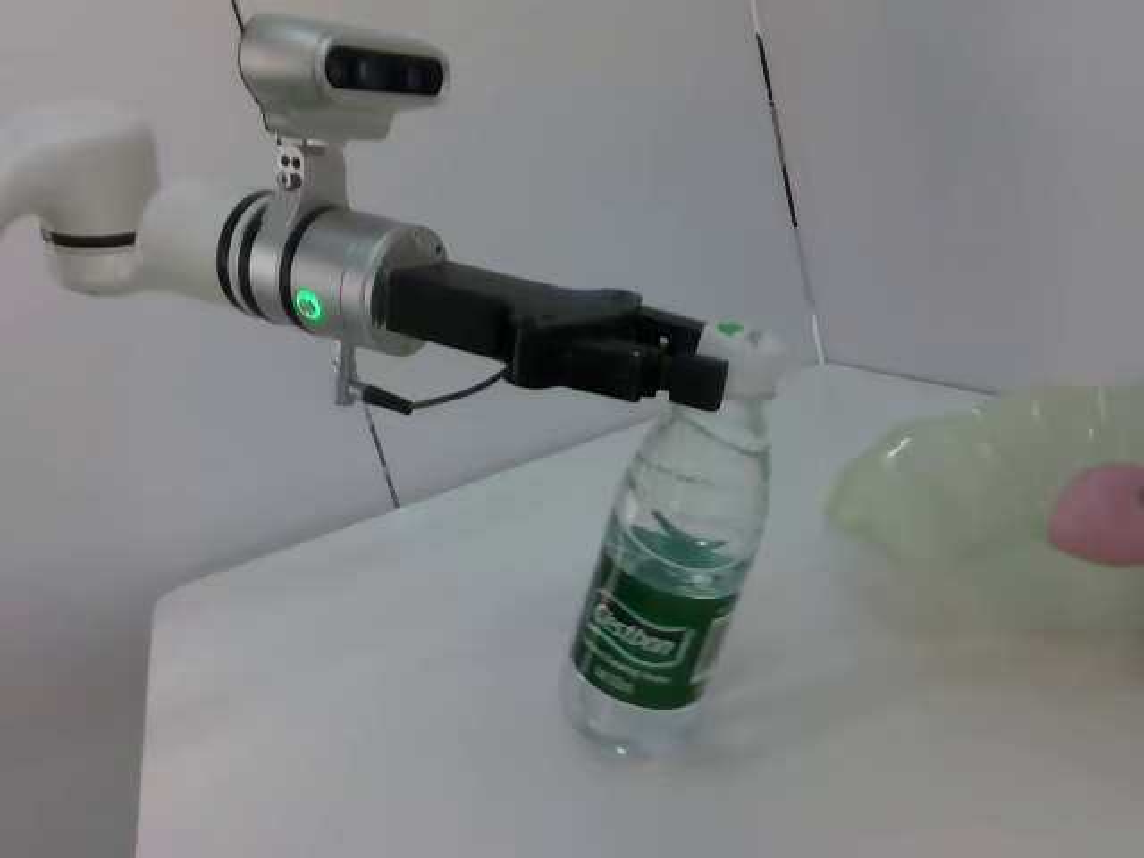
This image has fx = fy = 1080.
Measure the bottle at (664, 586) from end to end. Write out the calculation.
Real span ≈ 18.7 cm
Opposite edges: (609, 748), (753, 329)
Apparent span = √((753 − 609)² + (748 − 329)²) = 443 px
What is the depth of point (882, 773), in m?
0.406
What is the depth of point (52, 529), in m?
0.804
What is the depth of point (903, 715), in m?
0.436
